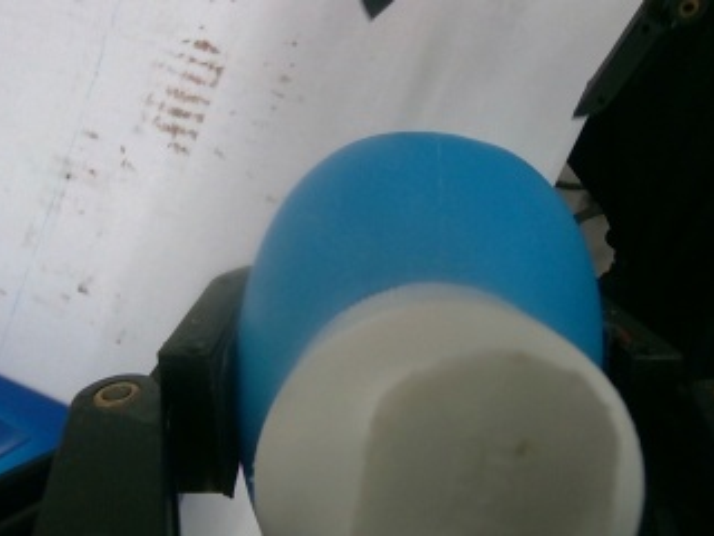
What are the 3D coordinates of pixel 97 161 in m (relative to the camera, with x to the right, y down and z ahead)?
(-0.172, -0.070, 0.315)

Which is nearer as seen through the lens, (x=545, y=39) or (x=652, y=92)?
(x=545, y=39)

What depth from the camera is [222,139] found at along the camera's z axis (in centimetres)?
31.2

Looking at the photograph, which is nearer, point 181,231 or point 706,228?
point 181,231

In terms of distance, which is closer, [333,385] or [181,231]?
[333,385]

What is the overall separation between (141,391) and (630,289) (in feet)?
1.417

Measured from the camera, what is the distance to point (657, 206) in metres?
0.394

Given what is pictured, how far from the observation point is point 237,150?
31.3 cm

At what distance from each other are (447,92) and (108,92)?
21.9 cm

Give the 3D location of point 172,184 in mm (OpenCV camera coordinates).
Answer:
(-122, -55, 316)

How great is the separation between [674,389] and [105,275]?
0.332 meters

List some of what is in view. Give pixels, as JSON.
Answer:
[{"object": "blue bottle", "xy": [429, 291]}]

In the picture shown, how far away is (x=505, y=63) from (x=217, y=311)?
0.284m

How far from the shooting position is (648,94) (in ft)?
1.257

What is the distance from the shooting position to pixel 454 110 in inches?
12.14

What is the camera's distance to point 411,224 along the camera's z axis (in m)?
0.072

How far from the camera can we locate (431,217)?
7.2 cm

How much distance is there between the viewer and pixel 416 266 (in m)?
0.068
